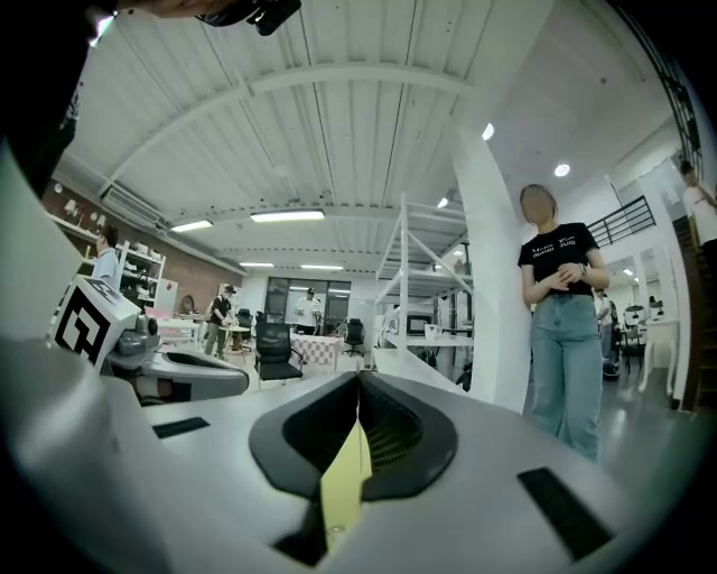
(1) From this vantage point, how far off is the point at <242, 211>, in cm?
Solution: The range from the camera to the point at <242, 211> is 254.4 centimeters.
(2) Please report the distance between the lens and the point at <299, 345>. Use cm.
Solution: The point at <299, 345> appears at a camera distance of 228.8 centimeters.
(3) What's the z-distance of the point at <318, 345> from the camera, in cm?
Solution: Along the camera's viewing axis, the point at <318, 345> is 227.9 centimeters out.
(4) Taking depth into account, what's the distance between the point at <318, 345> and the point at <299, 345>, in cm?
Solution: In the real scene, the point at <318, 345> and the point at <299, 345> are separated by 28.6 centimeters, point to point.
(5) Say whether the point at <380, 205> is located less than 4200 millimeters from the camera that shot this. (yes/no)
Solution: Yes
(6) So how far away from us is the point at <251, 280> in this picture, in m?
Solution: The estimated depth of the point at <251, 280> from the camera is 4.518 meters.
